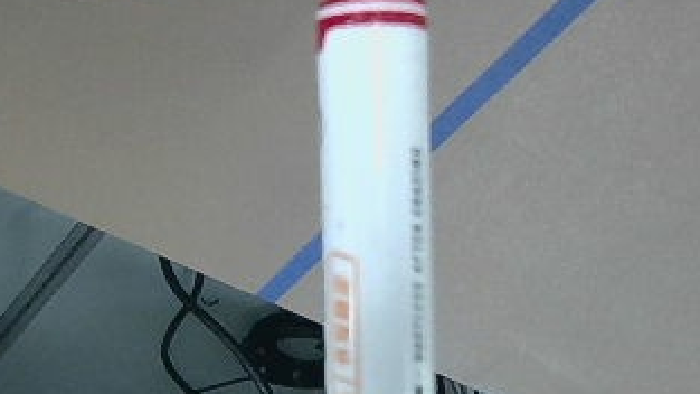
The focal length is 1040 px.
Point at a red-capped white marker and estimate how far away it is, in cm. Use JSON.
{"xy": [372, 14], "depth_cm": 12.8}
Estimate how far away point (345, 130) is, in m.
0.130
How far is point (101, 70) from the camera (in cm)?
36.0
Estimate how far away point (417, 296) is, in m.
0.131
